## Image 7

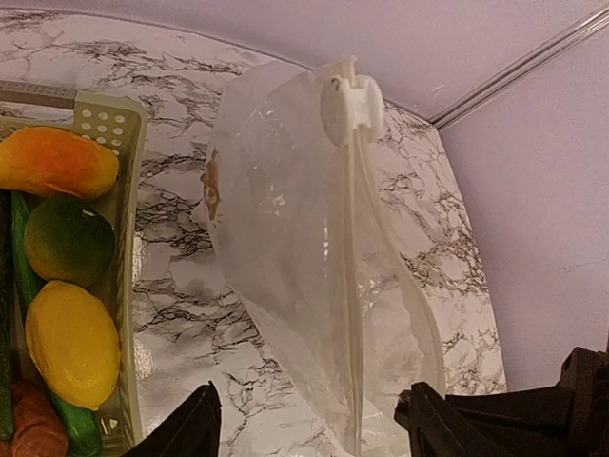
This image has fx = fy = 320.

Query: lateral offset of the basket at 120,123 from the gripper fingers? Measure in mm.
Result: 160 left
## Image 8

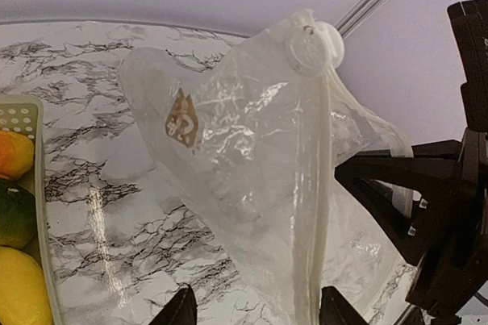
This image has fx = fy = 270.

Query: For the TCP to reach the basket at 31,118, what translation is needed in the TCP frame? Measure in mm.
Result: 238 left / 36 up / 153 forward
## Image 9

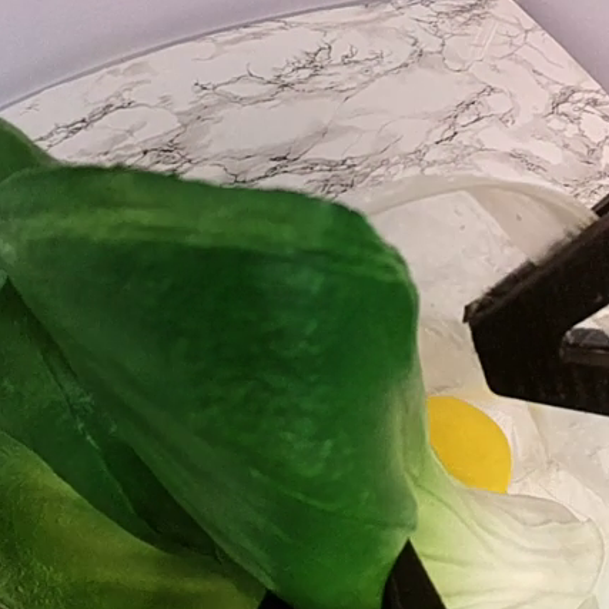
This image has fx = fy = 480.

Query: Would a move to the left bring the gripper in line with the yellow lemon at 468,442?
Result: no
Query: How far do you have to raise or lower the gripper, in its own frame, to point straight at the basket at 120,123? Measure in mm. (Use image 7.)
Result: 77 up
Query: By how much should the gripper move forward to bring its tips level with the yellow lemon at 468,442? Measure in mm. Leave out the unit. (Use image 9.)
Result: 140
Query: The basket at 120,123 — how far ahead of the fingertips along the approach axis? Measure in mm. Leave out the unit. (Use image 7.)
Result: 180
